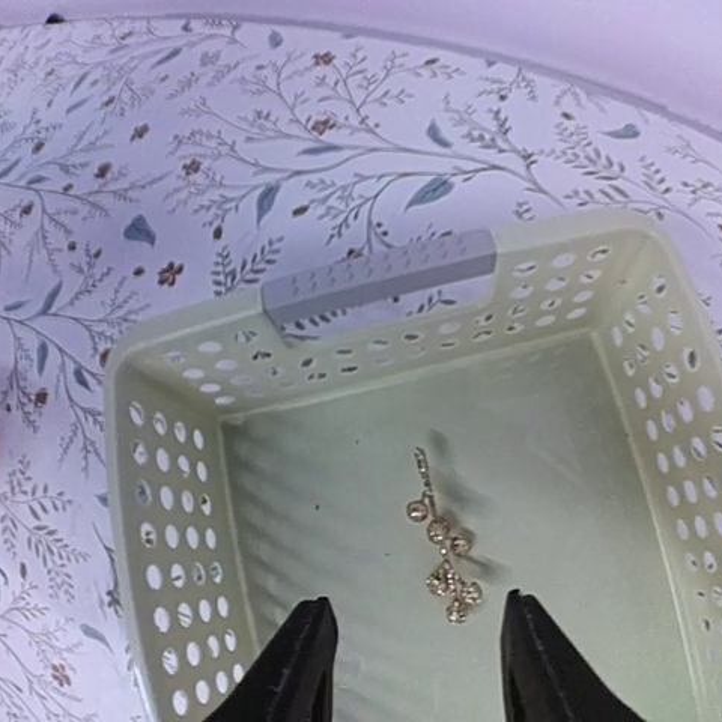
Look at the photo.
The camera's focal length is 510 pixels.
- To place the golden beaded sprig located at (464, 594) at the grey handle located at (417, 266), would a person move it down or up in the picture?
- Up
- Does the gripper lie to the left of the golden beaded sprig located at (464, 594)? (yes/no)
- Yes
